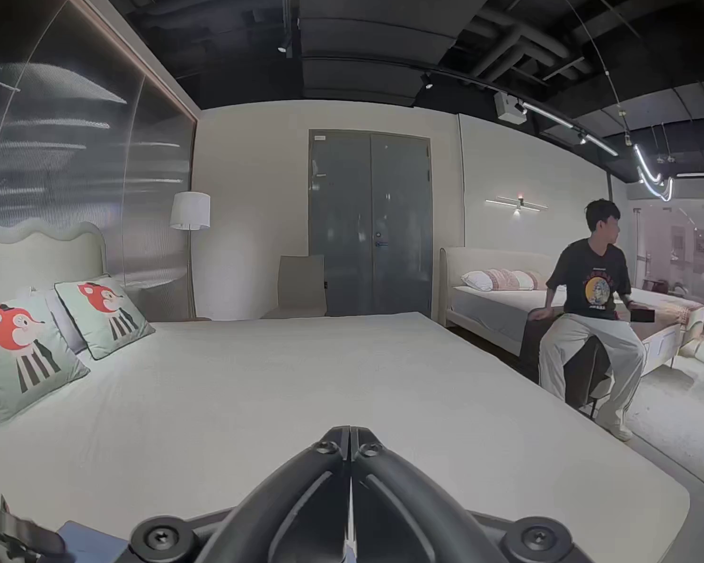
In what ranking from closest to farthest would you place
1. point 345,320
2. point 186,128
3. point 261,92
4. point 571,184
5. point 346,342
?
point 346,342 → point 345,320 → point 186,128 → point 261,92 → point 571,184

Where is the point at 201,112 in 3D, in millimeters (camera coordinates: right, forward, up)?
(-1832, 2594, 2130)

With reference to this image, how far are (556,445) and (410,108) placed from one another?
361.3cm

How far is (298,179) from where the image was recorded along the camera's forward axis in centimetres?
284.9

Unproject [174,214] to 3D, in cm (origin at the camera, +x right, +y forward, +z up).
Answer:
(-150.7, 195.5, 61.0)

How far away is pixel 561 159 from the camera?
3.24 metres

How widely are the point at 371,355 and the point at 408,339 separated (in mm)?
229

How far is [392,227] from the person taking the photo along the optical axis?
304.0cm

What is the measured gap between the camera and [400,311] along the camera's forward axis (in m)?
3.15

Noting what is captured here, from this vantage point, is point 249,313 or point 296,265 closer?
point 296,265

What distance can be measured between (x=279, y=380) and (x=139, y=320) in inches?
36.07

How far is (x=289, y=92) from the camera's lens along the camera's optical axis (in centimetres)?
272.9

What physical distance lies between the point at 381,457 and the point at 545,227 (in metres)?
4.37

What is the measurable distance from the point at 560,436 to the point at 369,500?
1.767 feet

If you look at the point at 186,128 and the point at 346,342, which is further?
the point at 186,128

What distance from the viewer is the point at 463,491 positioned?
0.921ft

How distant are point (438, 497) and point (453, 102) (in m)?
4.10

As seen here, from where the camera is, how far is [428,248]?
122.78 inches

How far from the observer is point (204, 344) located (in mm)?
953

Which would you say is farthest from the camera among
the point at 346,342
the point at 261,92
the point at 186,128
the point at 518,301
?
the point at 261,92

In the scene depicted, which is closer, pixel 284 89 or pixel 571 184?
pixel 284 89

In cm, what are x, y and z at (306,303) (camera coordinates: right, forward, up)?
(-34.8, 204.7, -17.0)

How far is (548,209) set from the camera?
3.27 m
